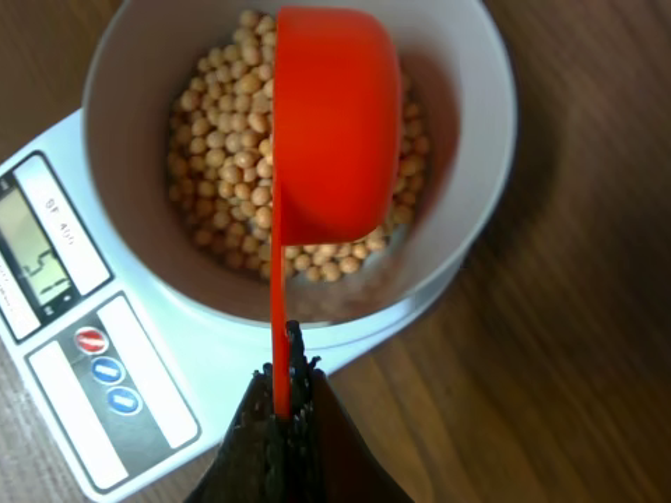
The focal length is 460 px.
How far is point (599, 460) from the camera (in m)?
0.19
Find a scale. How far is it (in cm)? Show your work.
Location: (111, 341)
Opposite edges: (8, 159), (203, 451)
Apparent span = sqrt((203 - 8)^2 + (451 - 159)^2) = 351 px
Real span ≈ 15.1 cm
Depth = focal length * real span / apparent span = 460 * 15.1 / 351 = 19.8 cm
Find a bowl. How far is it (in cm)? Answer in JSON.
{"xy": [164, 32], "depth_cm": 14.4}
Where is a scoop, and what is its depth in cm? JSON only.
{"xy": [338, 88], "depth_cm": 9.7}
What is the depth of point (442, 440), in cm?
19.3
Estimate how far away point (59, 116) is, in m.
0.22
